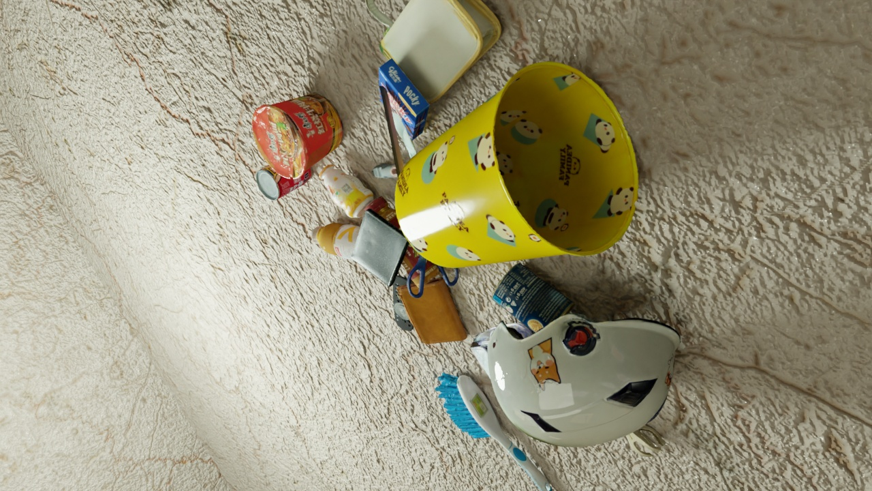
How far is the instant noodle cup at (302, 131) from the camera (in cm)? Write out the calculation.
Opposite edges: (253, 135), (343, 135)
Physical size across the line of sight ≈ 16.0 cm
Apparent size = 343 - 253 = 90 px
Focal length ≈ 630 px
Distance from the camera = focal length * physical size / apparent size = 630 * 16.0 / 90 = 112.0 cm
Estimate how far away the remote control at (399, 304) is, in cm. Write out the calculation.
Opposite edges: (397, 275), (405, 331)
Physical size across the line of sight ≈ 11.1 cm
Apparent size = sqrt((405 - 397)^2 + (331 - 275)^2) = 57 px
Distance from the camera = focal length * physical size / apparent size = 630 * 11.1 / 57 = 122.7 cm
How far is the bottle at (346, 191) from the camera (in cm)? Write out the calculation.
Opposite edges: (321, 169), (365, 210)
Physical size across the line of sight ≈ 11.0 cm
Apparent size = sqrt((365 - 321)^2 + (210 - 169)^2) = 60 px
Distance from the camera = focal length * physical size / apparent size = 630 * 11.0 / 60 = 115.5 cm
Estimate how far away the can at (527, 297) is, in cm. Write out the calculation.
Opposite edges: (511, 269), (566, 313)
Physical size across the line of sight ≈ 11.2 cm
Apparent size = sqrt((566 - 511)^2 + (313 - 269)^2) = 70 px
Distance from the camera = focal length * physical size / apparent size = 630 * 11.2 / 70 = 100.8 cm
